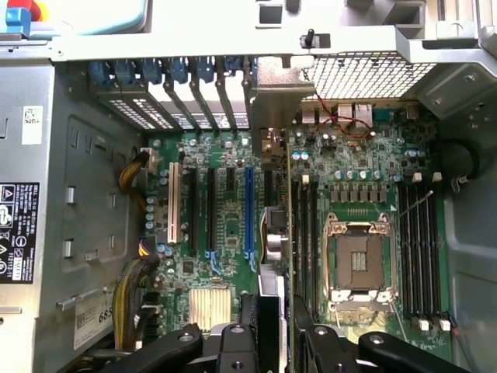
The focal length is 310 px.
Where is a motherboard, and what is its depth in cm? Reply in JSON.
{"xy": [370, 267], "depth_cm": 32.1}
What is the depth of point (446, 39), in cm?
20.3
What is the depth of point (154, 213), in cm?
33.9
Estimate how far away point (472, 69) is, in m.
0.21
